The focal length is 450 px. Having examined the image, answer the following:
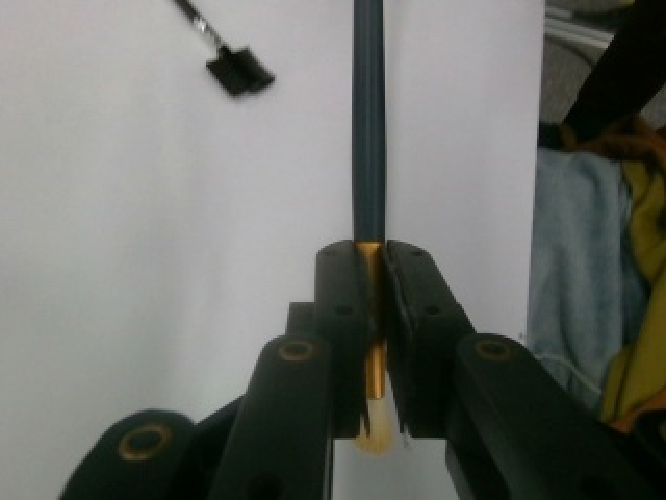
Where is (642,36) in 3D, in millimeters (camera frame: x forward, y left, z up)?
(381, -260, 180)

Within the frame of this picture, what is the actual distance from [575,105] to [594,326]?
0.307 meters

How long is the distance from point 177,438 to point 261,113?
0.603 feet

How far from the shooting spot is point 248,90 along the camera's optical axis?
0.216 m

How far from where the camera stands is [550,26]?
3.633ft

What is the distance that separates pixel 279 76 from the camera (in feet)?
0.736

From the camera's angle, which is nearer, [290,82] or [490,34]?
[290,82]

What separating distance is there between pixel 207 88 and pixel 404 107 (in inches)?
3.88

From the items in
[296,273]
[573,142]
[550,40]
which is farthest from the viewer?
[550,40]

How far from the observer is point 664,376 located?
9.12 inches

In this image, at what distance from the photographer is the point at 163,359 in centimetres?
17.6

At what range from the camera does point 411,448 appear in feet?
0.592

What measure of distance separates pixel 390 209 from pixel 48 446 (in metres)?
0.166

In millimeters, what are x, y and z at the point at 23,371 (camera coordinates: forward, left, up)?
(167, 117, -46)

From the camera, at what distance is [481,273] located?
209 millimetres

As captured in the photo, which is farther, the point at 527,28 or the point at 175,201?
the point at 527,28

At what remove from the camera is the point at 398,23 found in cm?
24.6

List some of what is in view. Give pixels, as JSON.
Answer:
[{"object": "handle", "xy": [365, 107]}]
